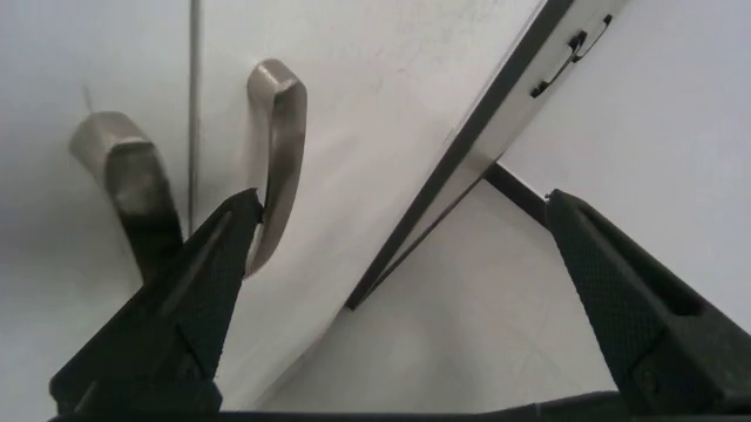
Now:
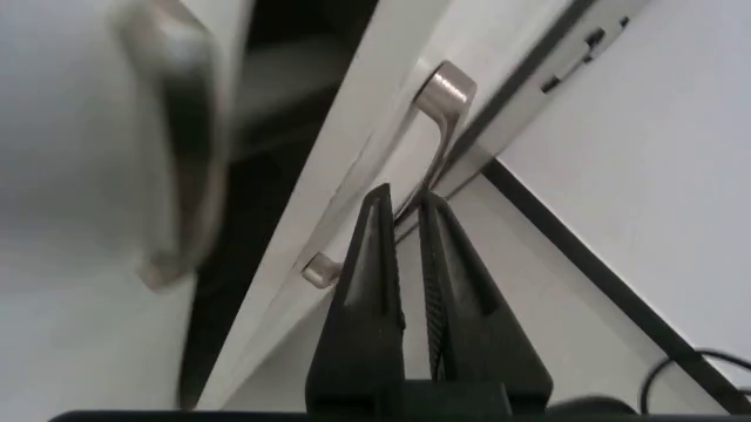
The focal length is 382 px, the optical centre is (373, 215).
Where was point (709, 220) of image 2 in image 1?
[725, 213]
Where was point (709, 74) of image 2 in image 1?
[709, 67]
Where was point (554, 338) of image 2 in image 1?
[576, 342]
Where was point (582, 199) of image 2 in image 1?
[592, 200]
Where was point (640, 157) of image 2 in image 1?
[647, 154]
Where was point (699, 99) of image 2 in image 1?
[702, 92]
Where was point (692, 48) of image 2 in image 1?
[689, 43]
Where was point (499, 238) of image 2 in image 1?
[511, 245]
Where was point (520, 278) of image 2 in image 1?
[536, 284]
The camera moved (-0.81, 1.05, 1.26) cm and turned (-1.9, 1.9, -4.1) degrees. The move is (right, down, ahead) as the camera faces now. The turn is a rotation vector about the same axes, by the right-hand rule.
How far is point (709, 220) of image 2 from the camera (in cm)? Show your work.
In image 1: (725, 213)
Lens distortion: too large to triangulate
Estimated depth ≈ 104.4 cm
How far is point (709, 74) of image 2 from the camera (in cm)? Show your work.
In image 1: (709, 67)
Lens distortion: small
Without the rotation = (709, 67) rotated by (1.9, -1.9, 4.1) degrees = (701, 80)
Parallax in x = 701 - 709 = -8 px, too small to triangulate
Estimated depth ≈ 91.6 cm
